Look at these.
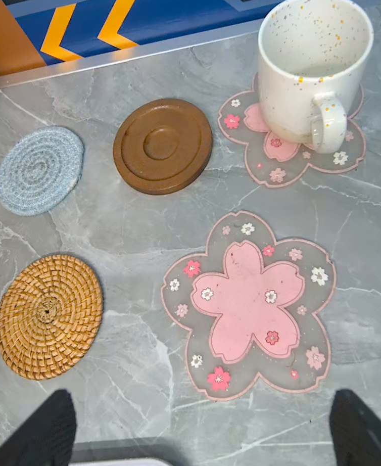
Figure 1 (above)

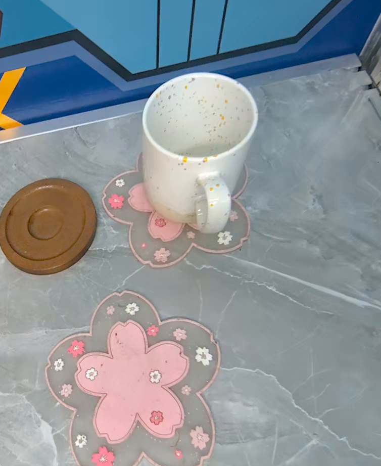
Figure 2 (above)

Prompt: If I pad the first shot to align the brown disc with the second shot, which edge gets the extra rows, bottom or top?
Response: Top.

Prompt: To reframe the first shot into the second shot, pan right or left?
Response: Right.

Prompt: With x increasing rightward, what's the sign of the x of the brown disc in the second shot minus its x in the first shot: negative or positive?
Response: Negative.

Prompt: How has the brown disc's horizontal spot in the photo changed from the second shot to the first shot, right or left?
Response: Right.

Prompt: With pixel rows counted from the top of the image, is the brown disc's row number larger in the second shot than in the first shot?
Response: Yes.

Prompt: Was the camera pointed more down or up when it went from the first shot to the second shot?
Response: Up.

